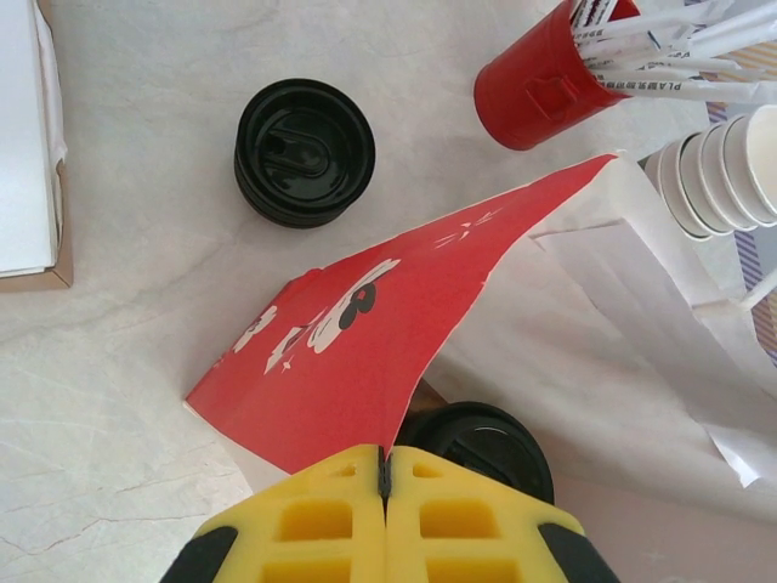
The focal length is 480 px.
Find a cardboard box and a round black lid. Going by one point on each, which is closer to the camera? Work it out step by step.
Cardboard box: pixel (24, 146), depth ≈ 24.0 cm
Round black lid: pixel (304, 151), depth ≈ 32.1 cm
Compare the depths: 24.0 < 32.1
Closer to the camera: cardboard box
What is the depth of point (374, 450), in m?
0.09
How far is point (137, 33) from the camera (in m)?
0.32
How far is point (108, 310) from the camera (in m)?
0.30
